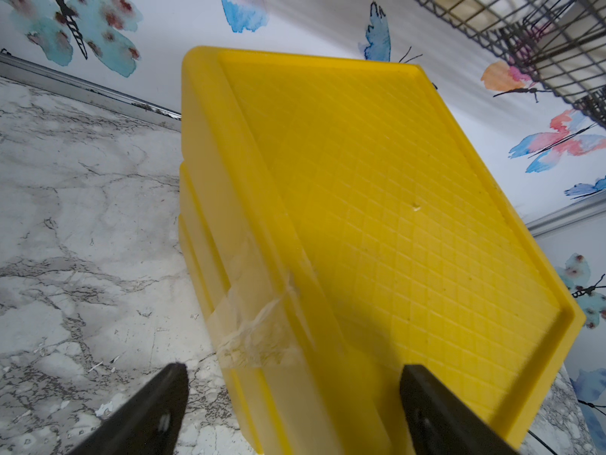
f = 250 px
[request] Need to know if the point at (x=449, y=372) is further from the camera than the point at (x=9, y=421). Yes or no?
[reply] no
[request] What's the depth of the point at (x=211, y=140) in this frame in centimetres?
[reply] roughly 10.8 centimetres
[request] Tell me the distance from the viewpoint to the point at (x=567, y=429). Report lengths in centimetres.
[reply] roughly 44.1 centimetres
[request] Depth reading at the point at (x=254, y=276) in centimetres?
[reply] roughly 10.3 centimetres
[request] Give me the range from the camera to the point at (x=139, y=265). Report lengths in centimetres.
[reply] roughly 26.6 centimetres
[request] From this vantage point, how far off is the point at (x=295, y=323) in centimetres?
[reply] roughly 8.6 centimetres
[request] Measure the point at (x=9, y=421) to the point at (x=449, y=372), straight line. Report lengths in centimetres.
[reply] roughly 31.4 centimetres
